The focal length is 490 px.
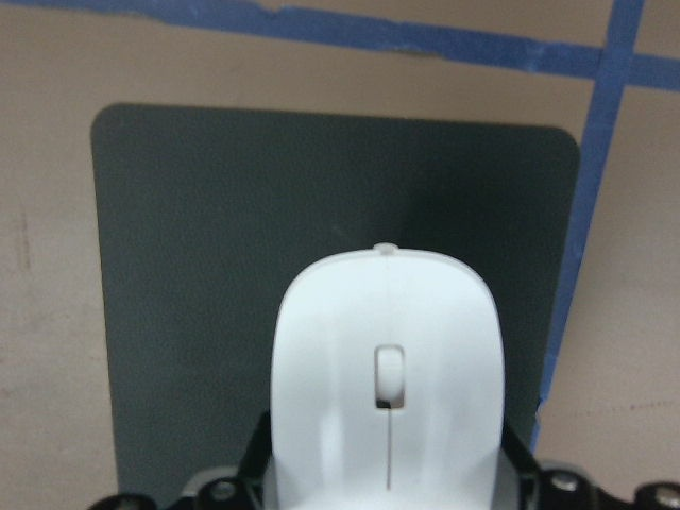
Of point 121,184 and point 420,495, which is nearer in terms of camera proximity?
point 420,495

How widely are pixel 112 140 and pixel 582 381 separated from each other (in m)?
0.193

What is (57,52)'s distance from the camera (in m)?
0.160

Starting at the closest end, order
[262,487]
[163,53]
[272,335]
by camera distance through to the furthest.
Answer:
[262,487]
[163,53]
[272,335]

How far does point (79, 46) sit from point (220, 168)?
59 millimetres

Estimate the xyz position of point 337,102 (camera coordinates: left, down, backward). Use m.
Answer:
(0.002, -0.051, -0.164)

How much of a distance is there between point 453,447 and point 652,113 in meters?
0.129

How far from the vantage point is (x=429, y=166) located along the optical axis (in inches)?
6.65

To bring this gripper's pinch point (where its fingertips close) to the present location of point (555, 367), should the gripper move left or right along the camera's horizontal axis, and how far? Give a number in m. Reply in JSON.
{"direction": "right", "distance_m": 0.070}

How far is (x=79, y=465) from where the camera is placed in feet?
0.660

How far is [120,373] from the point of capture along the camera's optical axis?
189mm

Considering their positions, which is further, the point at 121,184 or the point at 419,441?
the point at 121,184

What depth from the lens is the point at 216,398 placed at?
7.54 inches

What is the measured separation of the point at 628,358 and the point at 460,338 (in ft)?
0.351

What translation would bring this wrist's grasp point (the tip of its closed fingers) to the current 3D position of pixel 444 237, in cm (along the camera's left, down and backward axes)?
(-2.4, -6.4, -1.5)

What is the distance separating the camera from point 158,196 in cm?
17.2

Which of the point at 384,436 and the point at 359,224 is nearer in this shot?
the point at 384,436

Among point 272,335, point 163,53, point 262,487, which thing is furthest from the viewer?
point 272,335

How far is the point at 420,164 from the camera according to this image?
0.169 metres

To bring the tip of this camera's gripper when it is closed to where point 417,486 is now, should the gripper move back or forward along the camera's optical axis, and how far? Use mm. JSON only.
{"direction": "back", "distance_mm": 33}

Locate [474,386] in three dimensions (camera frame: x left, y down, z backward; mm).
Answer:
(-33, 32, -122)

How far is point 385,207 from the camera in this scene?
172mm

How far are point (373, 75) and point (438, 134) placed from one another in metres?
0.029

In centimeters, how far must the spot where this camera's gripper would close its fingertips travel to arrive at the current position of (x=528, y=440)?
7.4

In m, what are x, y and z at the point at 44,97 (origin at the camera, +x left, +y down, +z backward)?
(0.099, -0.053, -0.164)

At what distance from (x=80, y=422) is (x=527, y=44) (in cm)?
21.5

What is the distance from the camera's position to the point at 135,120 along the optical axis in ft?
0.544
